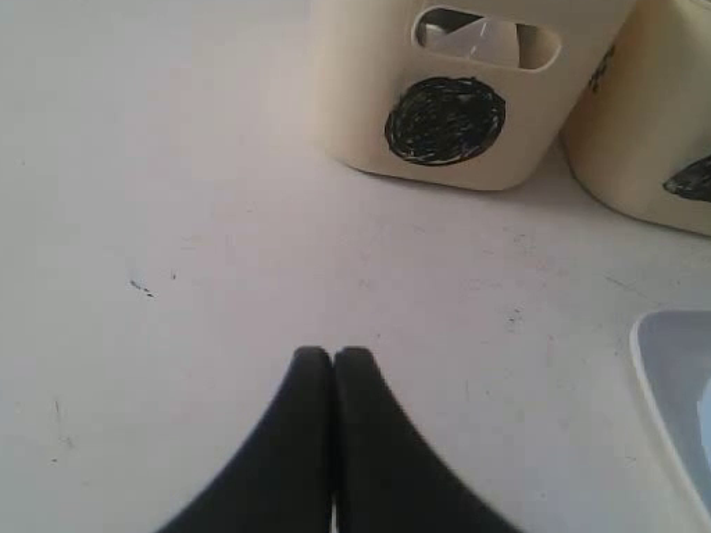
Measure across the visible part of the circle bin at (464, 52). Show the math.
Actual size ≈ 15.7 cm
Edges: (314, 51), (603, 51)
Size in pixels = 603 - 314 = 289 px
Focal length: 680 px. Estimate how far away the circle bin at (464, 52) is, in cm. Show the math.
Distance from the camera = focal length * actual size / size in pixels = 680 * 15.7 / 289 = 36.9 cm
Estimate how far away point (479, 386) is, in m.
0.307
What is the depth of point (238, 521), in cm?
6.8
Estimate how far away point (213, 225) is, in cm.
35.5
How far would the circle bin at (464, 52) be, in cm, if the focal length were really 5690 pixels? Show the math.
Distance from the camera = focal length * actual size / size in pixels = 5690 * 15.7 / 289 = 309.1 cm
